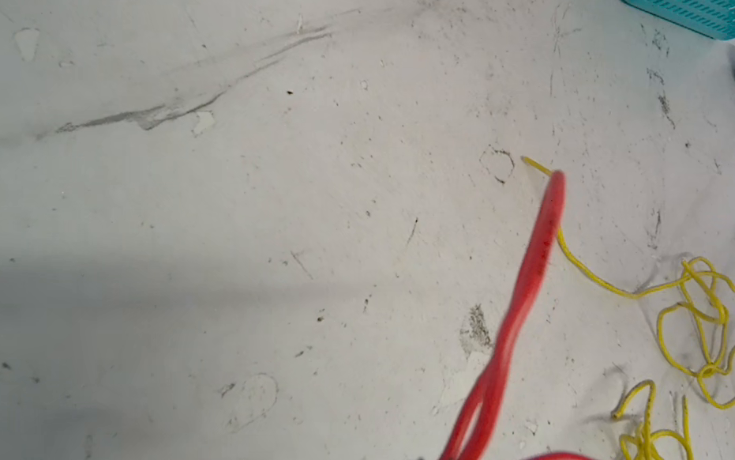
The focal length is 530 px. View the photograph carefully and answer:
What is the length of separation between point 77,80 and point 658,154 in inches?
14.17

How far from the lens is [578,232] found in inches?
11.59

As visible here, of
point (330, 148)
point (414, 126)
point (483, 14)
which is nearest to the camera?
point (330, 148)

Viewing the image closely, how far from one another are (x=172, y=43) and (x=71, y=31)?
3.1cm

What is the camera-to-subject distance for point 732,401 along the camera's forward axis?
12.29 inches

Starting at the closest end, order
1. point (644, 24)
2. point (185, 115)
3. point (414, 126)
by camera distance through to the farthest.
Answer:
1. point (185, 115)
2. point (414, 126)
3. point (644, 24)

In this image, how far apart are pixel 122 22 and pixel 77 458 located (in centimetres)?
13.3

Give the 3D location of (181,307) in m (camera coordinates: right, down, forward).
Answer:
(-0.058, 0.023, 0.184)

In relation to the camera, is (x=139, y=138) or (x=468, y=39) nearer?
(x=139, y=138)

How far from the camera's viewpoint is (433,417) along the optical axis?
8.53 inches

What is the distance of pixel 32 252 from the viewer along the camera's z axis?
0.553 feet

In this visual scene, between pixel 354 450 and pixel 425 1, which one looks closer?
pixel 354 450

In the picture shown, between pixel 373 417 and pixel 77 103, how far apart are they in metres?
0.142

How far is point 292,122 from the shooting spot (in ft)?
0.730

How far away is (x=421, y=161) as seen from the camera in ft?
0.822

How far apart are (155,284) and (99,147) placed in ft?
0.150

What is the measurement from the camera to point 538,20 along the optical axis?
33.7 cm

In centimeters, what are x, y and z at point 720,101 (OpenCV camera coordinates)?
(33.2, -11.3, 45.6)

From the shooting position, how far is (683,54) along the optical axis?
0.444 m

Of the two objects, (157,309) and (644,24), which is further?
(644,24)

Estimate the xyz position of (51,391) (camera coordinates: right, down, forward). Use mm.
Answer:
(-85, 40, 162)

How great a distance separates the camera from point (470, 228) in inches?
10.02

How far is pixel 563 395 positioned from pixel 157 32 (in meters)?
0.229
